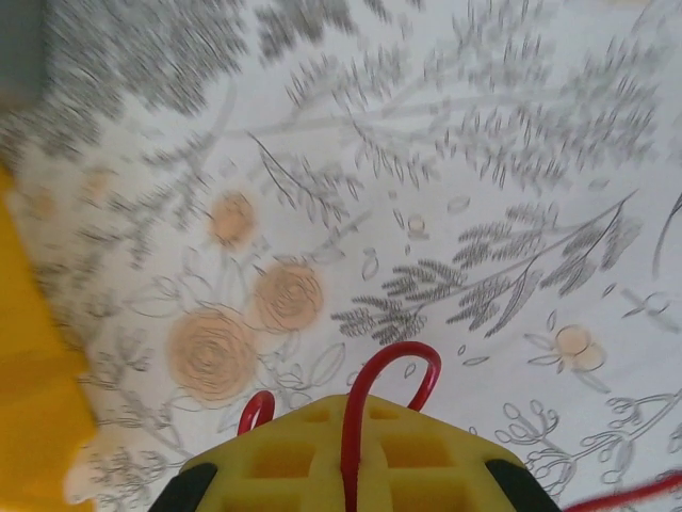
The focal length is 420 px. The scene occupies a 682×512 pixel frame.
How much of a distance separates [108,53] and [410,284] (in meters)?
0.164

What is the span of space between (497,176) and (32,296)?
19.8 centimetres

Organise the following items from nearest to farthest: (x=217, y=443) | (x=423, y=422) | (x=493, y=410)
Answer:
(x=423, y=422) < (x=493, y=410) < (x=217, y=443)

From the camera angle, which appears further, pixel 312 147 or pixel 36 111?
pixel 36 111

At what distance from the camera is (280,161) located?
0.164 metres

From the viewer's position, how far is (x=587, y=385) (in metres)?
0.142

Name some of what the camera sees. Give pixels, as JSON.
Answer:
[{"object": "red wire", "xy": [401, 350]}]

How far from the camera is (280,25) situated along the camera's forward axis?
6.48 inches

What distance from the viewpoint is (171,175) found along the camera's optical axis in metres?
0.173

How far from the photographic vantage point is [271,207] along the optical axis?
0.165 meters

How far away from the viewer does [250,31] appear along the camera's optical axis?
0.167 m

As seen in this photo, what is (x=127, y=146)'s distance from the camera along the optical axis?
6.99 inches

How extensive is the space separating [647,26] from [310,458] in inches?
6.69

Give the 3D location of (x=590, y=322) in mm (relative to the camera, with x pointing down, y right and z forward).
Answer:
(23, 85, 142)

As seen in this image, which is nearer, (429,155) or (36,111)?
(429,155)

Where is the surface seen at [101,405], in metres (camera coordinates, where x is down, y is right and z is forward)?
(0.065, -0.106, 0.179)

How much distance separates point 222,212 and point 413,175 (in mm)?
78

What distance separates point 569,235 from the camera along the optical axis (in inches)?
5.65
